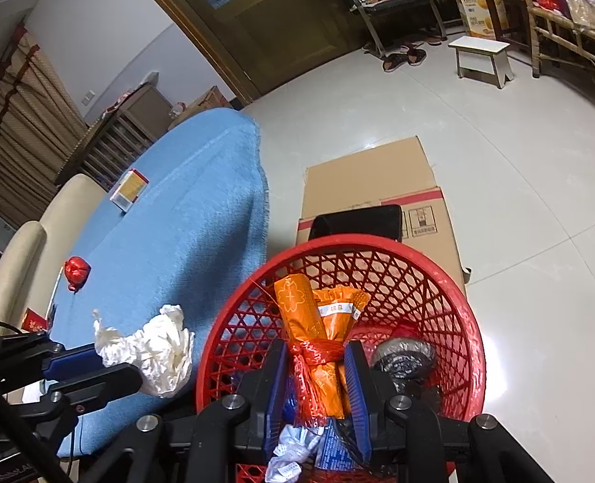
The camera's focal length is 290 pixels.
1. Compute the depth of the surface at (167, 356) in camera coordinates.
13.6 centimeters.
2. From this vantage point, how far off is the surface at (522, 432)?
38.6 centimeters.
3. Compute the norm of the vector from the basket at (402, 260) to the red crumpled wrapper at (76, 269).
59.2 centimeters.
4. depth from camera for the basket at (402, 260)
21.3 centimeters.
